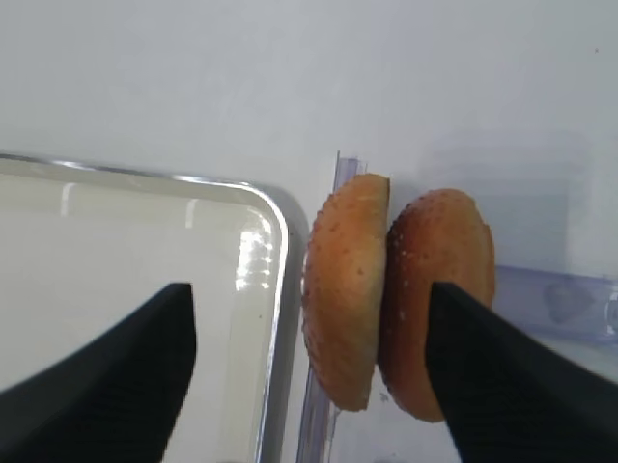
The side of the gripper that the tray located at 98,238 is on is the left.
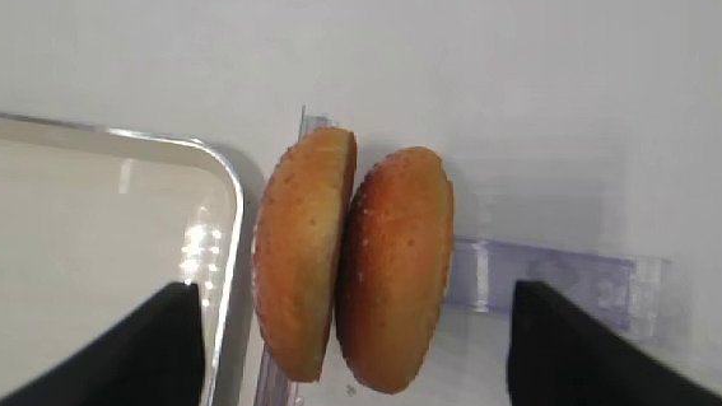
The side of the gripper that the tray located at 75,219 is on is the left.
